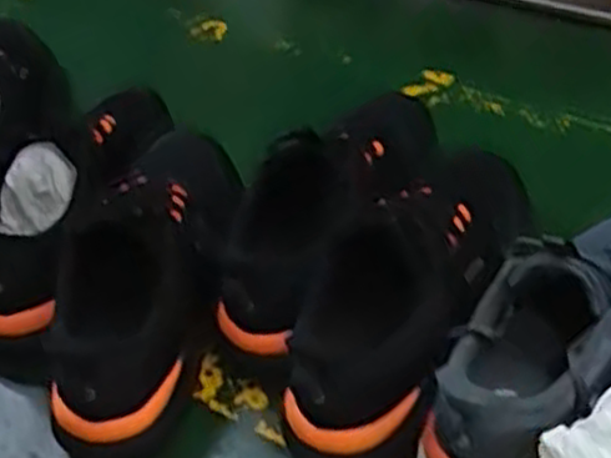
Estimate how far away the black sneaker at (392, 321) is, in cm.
68.3
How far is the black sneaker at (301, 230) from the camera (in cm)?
76.4
